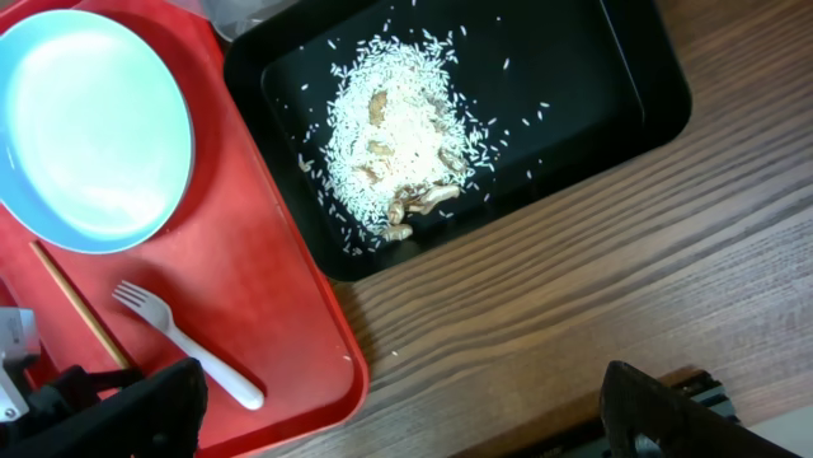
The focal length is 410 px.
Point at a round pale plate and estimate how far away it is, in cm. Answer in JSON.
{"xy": [97, 146], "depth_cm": 33.6}
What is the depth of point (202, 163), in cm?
33.4
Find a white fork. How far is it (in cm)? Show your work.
Pixel: (134, 297)
Endpoints: (121, 284), (262, 402)
Size in pixels = √((262 - 121)² + (402 - 284)²) = 184 px
Actual size ≈ 16.1 cm
Distance from the camera = focal length · actual size / size in pixels = 410 · 16.1 / 184 = 35.9 cm
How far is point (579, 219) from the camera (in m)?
0.312
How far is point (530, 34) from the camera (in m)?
0.291
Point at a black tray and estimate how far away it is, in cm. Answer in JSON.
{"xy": [586, 46], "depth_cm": 28.8}
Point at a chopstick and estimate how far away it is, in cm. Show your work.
Pixel: (69, 291)
Endpoints: (32, 242), (126, 368)
Size in pixels = √((126 - 32)² + (368 - 242)²) = 157 px
Actual size ≈ 13.9 cm
Distance from the camera = focal length · actual size / size in pixels = 410 · 13.9 / 157 = 36.3 cm
